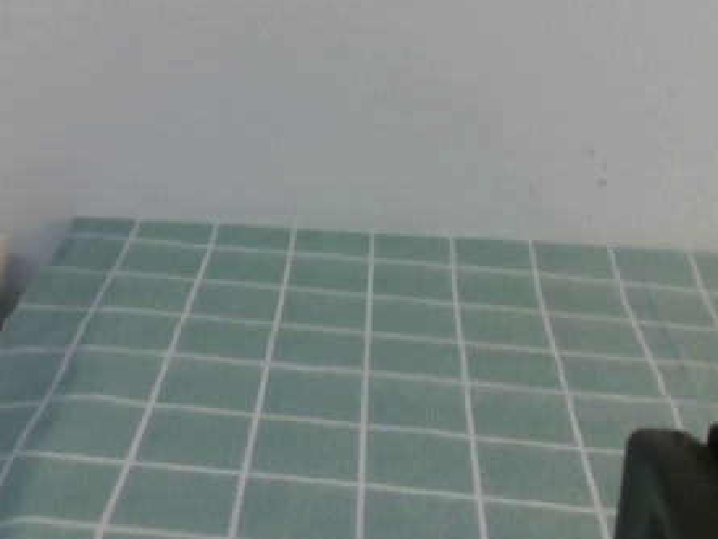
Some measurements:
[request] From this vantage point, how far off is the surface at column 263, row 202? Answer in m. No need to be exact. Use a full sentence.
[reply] Measured from the camera, the surface at column 263, row 202 is 0.64 meters away.
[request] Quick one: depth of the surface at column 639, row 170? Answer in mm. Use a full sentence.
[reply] The surface at column 639, row 170 has a depth from the camera of 630 millimeters.
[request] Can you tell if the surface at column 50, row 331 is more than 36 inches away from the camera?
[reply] Nope
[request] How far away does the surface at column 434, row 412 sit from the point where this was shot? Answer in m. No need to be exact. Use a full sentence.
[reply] The depth of the surface at column 434, row 412 is 0.48 meters.
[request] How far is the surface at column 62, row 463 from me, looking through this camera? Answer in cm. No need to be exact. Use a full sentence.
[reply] From the viewpoint of this photo, the surface at column 62, row 463 is 43 centimeters away.
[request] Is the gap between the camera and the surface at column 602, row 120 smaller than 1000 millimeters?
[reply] Yep
